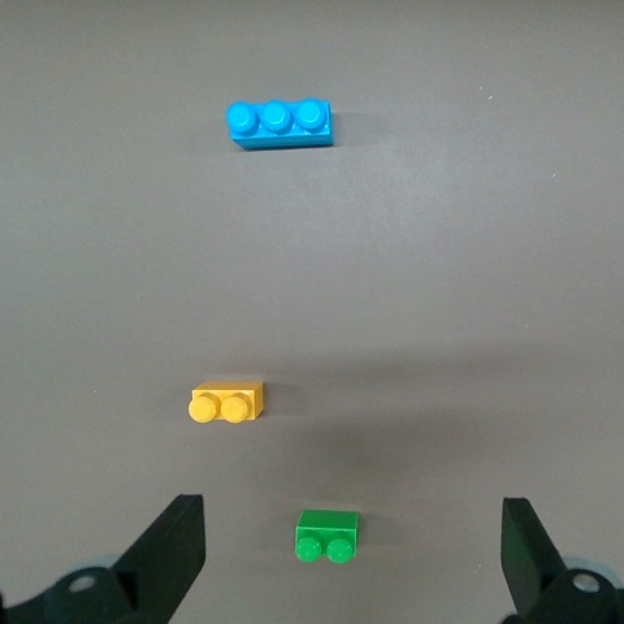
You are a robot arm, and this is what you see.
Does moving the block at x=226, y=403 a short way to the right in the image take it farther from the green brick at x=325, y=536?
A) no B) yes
A
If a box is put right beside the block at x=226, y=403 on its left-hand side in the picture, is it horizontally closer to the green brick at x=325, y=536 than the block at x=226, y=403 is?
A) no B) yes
A
